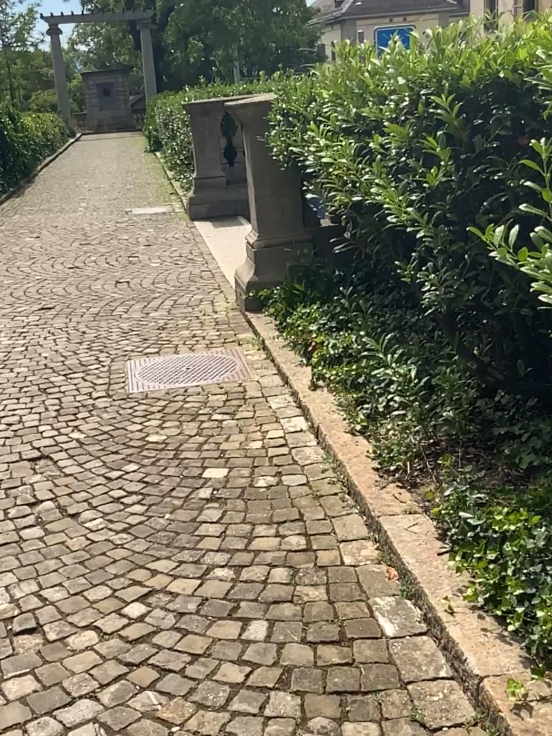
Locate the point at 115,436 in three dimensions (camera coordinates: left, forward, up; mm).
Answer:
(743, 4251, -315)

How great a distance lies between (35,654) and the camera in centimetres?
251

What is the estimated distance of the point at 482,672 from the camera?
2222mm

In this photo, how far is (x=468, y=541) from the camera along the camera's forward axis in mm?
2685

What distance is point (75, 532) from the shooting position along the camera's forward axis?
3258 mm

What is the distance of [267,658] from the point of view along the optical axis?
96.3 inches

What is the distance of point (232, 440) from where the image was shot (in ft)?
13.4

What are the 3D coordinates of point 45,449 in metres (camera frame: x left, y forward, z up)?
(1.04, 4.13, -0.37)

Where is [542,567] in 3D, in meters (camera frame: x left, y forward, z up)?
(-0.71, 2.49, -0.53)

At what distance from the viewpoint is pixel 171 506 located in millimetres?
3433

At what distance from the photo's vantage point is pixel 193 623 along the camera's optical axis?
2.64m

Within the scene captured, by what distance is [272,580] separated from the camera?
286cm
